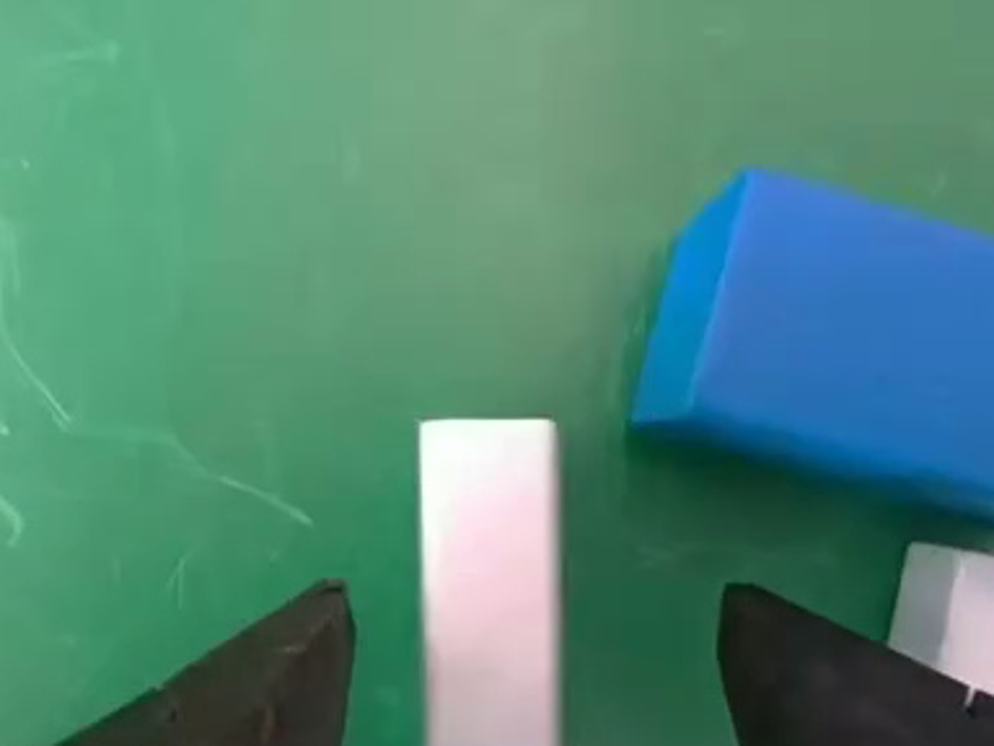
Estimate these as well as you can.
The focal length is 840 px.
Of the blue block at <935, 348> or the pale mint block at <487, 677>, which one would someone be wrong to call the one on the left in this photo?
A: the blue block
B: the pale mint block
A

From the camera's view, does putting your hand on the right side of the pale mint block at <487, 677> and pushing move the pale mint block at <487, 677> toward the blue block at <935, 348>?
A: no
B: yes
A

